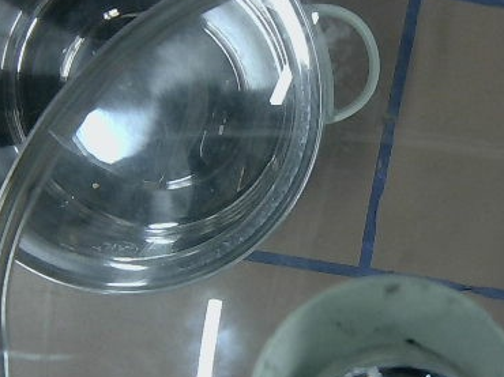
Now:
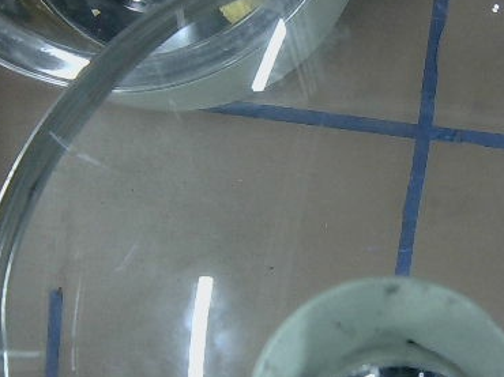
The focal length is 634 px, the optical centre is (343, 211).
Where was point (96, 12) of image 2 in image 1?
[95, 186]
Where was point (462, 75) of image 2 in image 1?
[395, 230]
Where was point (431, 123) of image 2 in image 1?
[368, 266]
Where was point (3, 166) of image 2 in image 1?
hidden
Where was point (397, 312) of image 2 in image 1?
moved
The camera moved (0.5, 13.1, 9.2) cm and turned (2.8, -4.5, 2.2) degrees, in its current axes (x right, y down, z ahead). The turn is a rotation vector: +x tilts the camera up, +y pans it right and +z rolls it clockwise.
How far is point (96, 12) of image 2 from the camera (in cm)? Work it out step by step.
Match in image 1: (95, 186)
Lens distortion: small
Without the rotation = (95, 186) rotated by (-2.8, 4.5, -2.2) degrees = (151, 226)
Disparity in y = 226 - 12 = 214 px
Pixels from centre = 226 - 211 = 15 px
Depth = (focal length × move down - pixels from centre × move ahead) / disparity = (634 × 13.1 - 15 × 9.2) / 214 = (8305.4 - 138) / 214 = 8167.4 / 214 = 38.2 cm
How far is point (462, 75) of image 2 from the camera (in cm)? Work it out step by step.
Match in image 1: (395, 230)
Lens distortion: small
Without the rotation = (395, 230) rotated by (-2.8, 4.5, -2.2) degrees = (447, 258)
Disparity in y = 258 - 75 = 183 px
Pixels from centre = 258 - 211 = 47 px
Depth = (focal length × move down - pixels from centre × move ahead) / disparity = (634 × 13.1 - 47 × 9.2) / 183 = (8305.4 - 432.4) / 183 = 7873 / 183 = 43.0 cm
